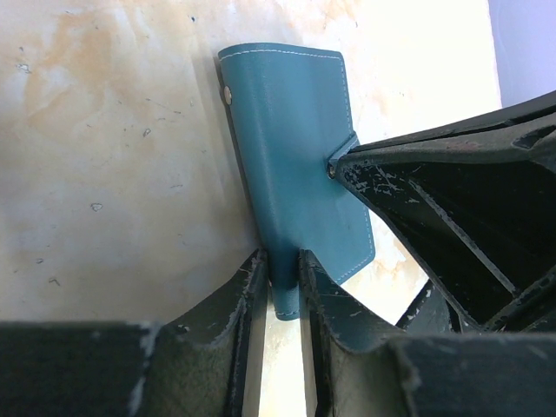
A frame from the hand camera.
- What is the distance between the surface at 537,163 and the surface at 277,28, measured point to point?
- Around 12.3 cm
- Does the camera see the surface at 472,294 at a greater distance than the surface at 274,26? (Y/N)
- N
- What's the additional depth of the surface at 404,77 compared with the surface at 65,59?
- Around 17.0 cm
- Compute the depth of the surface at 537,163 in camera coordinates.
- Around 9.3 cm
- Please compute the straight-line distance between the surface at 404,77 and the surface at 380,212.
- Around 16.8 cm
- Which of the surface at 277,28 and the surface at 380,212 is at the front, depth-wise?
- The surface at 380,212
